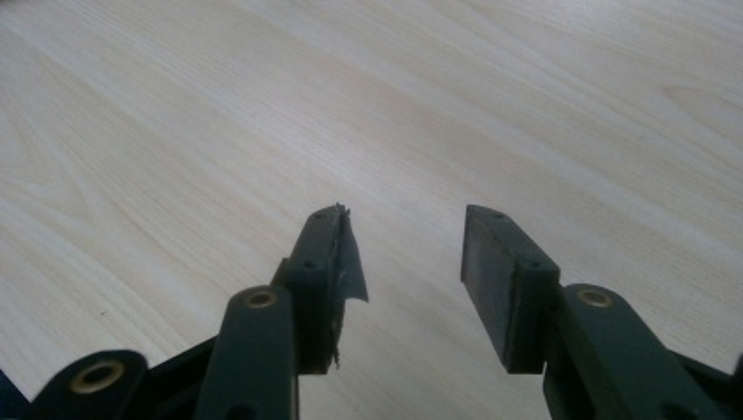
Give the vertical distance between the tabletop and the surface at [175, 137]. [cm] 0.0 cm
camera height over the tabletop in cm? 15.6 cm
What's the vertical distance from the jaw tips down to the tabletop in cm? 4.7 cm
